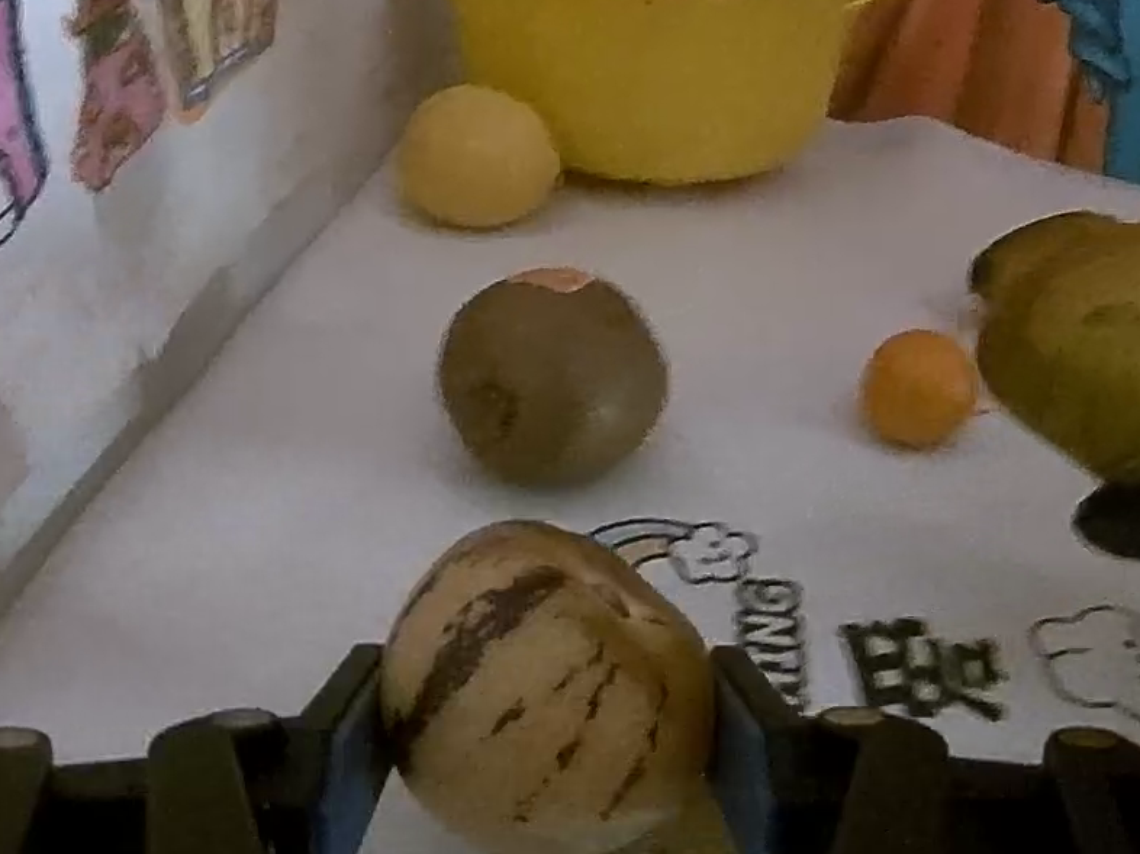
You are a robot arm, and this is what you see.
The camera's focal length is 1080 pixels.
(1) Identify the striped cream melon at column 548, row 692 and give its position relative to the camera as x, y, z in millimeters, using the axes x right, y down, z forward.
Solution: (0, 34, 127)
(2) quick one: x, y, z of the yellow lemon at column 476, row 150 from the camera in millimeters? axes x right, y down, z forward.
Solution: (-26, -98, 393)
